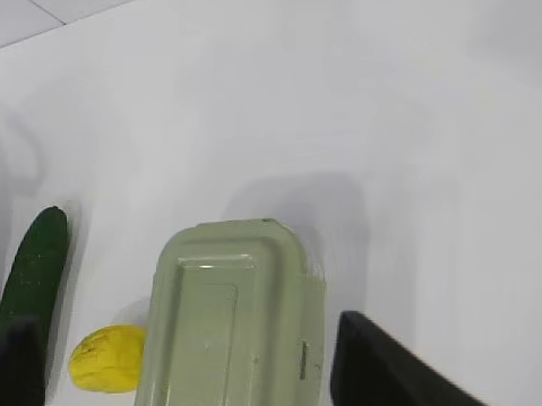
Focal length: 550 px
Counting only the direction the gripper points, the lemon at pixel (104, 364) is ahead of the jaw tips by 20.2 cm.
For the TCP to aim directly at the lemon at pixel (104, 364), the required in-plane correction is 4.9 cm left and 15.9 cm down.
